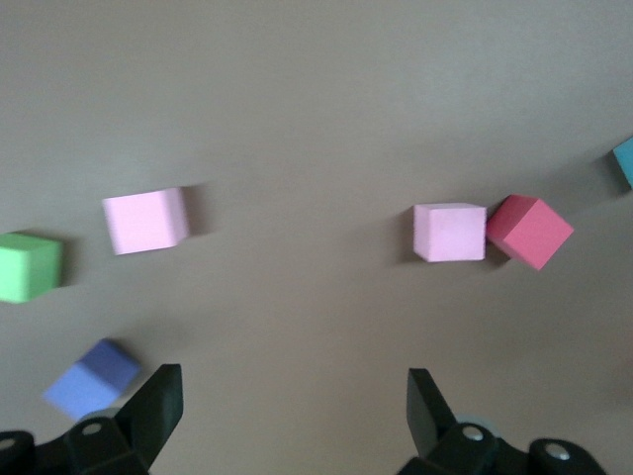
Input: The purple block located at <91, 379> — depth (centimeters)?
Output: Its depth is about 43.5 cm.
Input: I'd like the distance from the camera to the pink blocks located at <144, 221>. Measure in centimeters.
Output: It's roughly 40.0 cm from the lens.
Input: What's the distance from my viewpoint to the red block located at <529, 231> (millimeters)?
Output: Roughly 433 mm.
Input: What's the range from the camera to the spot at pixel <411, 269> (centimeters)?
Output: The camera is 49.4 cm from the spot at pixel <411, 269>.
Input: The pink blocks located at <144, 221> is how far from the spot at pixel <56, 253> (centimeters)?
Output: I'd say 15.0 cm.
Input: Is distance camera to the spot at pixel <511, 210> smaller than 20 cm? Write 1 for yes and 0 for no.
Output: 0
